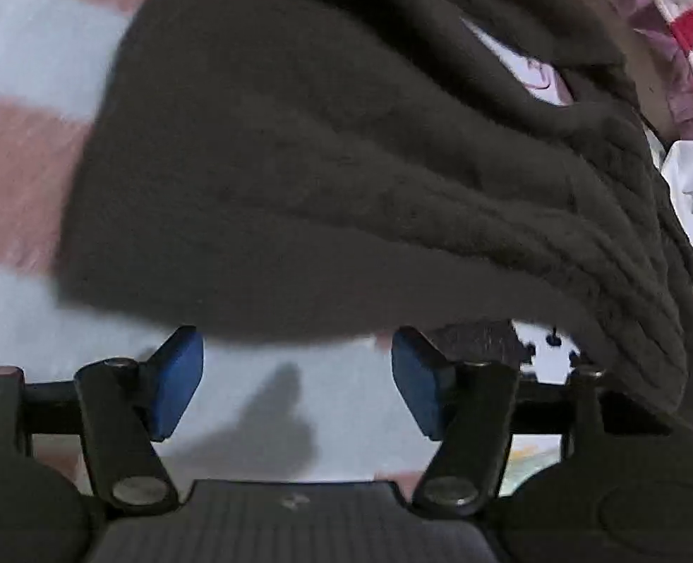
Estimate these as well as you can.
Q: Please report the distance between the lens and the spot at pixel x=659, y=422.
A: I'd say 7.8 cm.
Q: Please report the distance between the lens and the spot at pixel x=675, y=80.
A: I'd say 49.1 cm.
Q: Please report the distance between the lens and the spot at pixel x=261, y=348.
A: I'd say 21.8 cm.
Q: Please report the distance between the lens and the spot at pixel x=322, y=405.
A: I'd say 23.2 cm.
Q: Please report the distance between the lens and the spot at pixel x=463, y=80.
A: I'd say 31.1 cm.
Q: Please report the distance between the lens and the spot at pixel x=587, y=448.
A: I'd say 7.3 cm.
